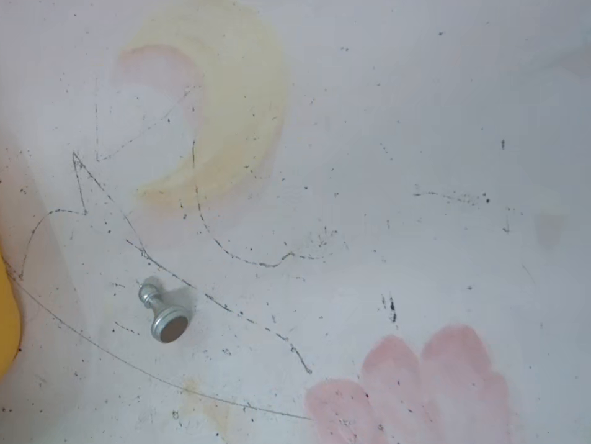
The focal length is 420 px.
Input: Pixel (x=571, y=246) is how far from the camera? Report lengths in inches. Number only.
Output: 9
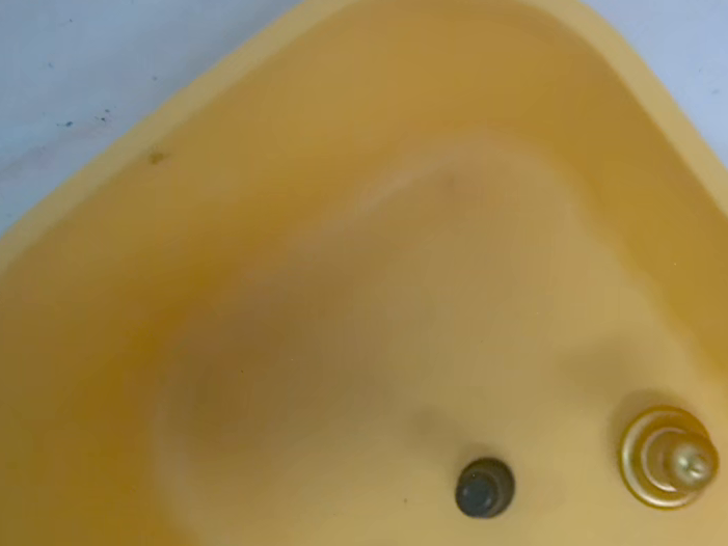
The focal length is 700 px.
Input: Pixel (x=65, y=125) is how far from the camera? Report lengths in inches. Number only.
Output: 10
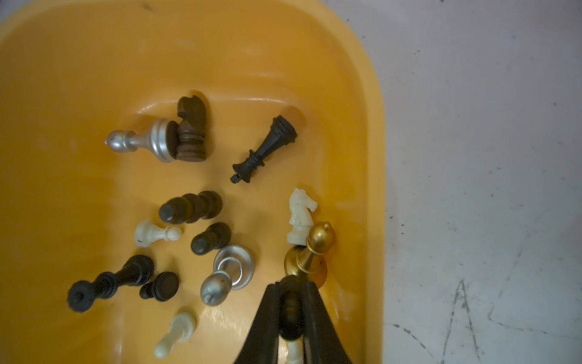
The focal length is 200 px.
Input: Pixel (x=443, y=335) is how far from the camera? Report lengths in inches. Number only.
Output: 5
